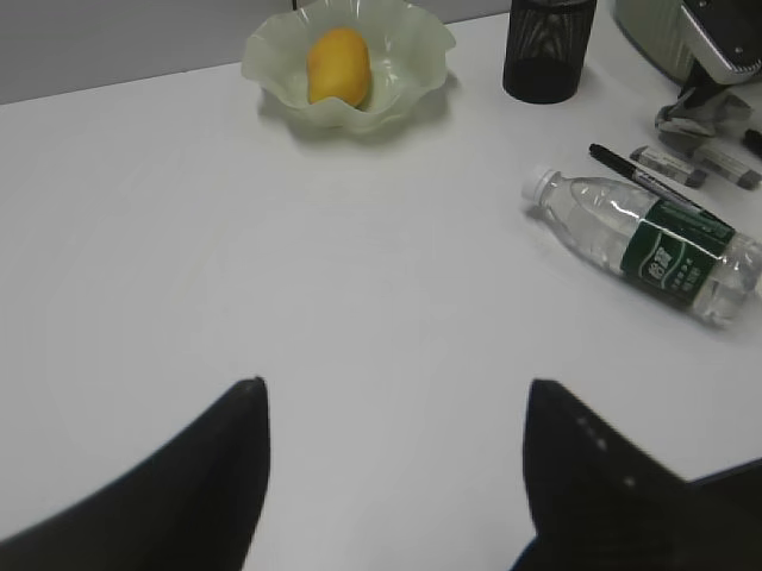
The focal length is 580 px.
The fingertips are 0.241 m off the table.
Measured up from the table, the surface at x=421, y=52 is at 0.032 m.
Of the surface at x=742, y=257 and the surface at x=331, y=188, the surface at x=742, y=257 is higher.
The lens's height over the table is 0.353 m.
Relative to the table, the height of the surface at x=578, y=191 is 0.043 m.
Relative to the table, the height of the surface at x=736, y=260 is 0.053 m.
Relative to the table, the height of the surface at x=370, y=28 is 0.033 m.
